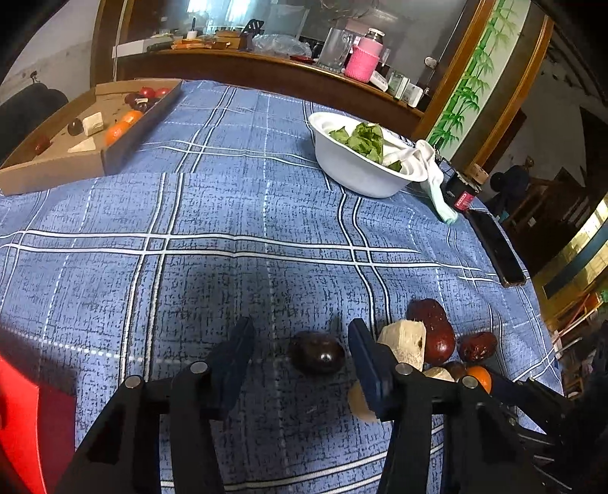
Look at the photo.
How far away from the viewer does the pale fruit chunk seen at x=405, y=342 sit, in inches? 4.5 in
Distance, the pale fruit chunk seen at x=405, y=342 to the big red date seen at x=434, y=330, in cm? 3.7 cm
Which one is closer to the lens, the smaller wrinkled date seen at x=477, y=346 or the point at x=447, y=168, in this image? the smaller wrinkled date seen at x=477, y=346
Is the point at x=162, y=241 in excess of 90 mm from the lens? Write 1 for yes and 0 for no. 1
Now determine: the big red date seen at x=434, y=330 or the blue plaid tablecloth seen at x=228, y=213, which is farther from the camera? the blue plaid tablecloth
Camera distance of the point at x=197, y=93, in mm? 315 mm
